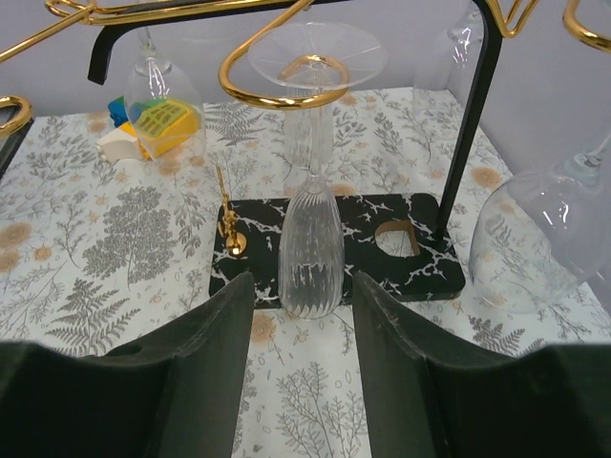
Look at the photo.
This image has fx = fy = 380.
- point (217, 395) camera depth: 8.9 cm
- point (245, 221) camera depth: 43.5 cm
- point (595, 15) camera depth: 37.9 cm
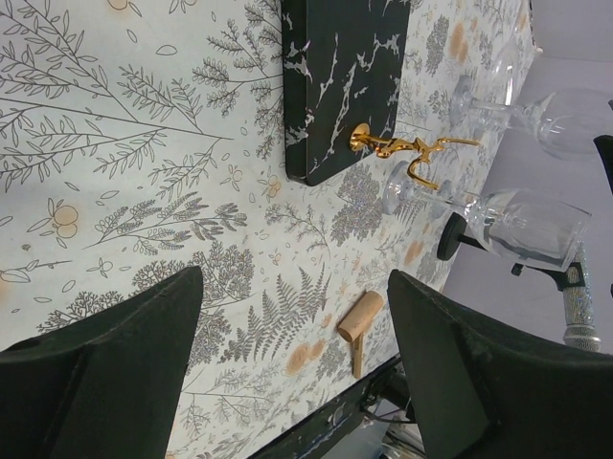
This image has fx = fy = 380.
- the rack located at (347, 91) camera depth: 27.9 cm
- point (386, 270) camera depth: 55.4 cm
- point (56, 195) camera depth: 16.7 cm
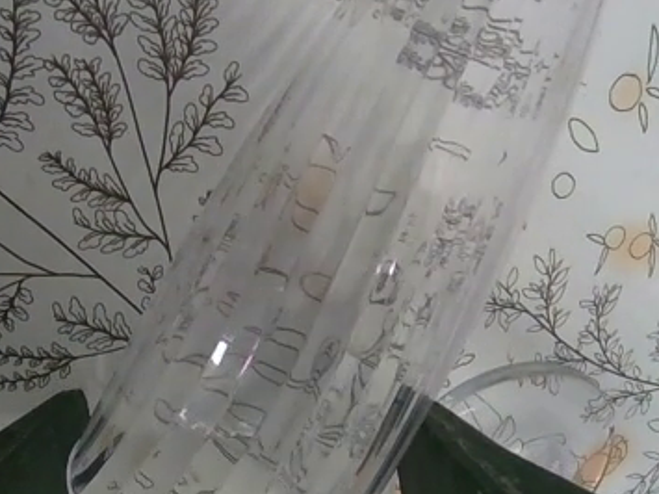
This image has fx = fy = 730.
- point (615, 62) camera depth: 16.4 cm
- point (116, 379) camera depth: 14.8 cm
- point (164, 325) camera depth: 14.6 cm
